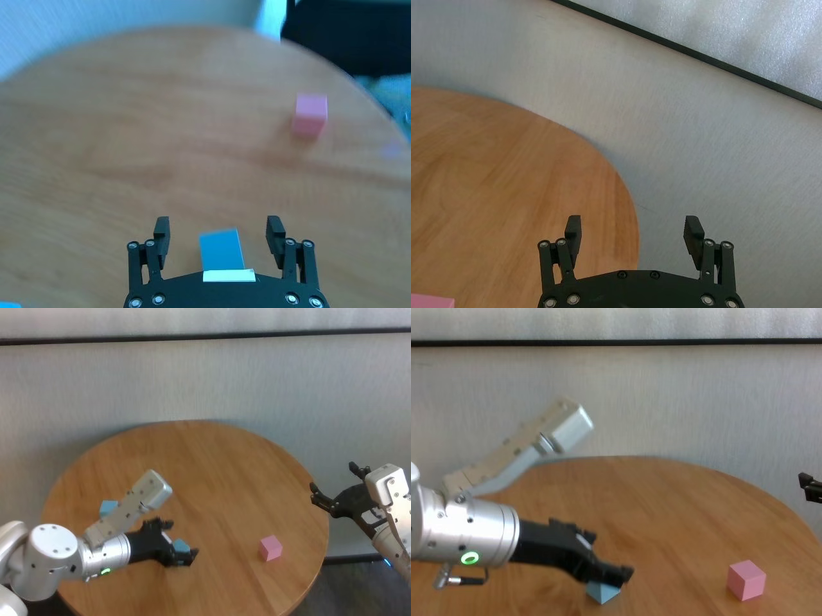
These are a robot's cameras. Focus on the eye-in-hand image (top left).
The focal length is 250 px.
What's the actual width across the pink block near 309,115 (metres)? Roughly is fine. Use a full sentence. The pink block near 309,115 has a width of 0.03 m.
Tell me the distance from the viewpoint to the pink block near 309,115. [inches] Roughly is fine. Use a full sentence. The distance from the camera to the pink block near 309,115 is 10 in.
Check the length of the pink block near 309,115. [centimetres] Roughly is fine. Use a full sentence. Lengthwise, the pink block near 309,115 comes in at around 5 cm.
